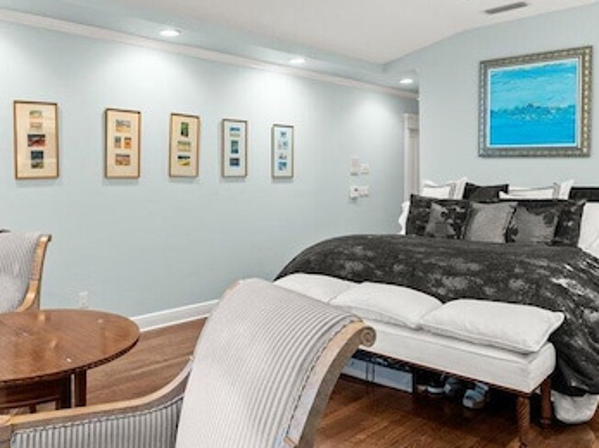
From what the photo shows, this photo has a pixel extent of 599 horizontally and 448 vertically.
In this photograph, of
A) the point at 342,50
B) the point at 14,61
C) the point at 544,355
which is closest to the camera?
the point at 544,355

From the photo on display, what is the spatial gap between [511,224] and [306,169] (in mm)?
2253

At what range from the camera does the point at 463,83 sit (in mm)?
5521

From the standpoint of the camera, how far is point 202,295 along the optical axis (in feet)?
16.1

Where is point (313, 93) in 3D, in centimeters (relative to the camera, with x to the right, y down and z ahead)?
(13, -142, 584)

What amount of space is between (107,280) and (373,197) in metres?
3.65

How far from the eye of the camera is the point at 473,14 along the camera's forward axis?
4.87m

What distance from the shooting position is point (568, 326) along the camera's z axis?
290cm

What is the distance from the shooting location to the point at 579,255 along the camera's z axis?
3.65 meters

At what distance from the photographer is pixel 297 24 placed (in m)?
4.55

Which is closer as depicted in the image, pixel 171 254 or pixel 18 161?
pixel 18 161

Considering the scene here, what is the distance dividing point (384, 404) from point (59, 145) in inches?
108

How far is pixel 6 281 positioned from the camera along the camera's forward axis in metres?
2.43

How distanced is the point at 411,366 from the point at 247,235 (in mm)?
2548

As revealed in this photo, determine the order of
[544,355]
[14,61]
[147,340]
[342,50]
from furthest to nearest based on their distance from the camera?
[342,50] > [147,340] > [14,61] > [544,355]

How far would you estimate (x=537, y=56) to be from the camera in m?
5.02

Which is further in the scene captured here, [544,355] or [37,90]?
[37,90]

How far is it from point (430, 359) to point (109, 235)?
250 cm

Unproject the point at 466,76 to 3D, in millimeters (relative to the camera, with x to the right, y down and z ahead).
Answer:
(1632, -1476, 5494)

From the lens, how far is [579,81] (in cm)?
486

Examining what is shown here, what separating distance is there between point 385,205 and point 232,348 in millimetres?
5788

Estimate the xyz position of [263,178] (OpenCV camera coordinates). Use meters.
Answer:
(-0.38, -0.46, 5.36)

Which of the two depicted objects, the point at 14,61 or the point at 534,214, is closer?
the point at 14,61
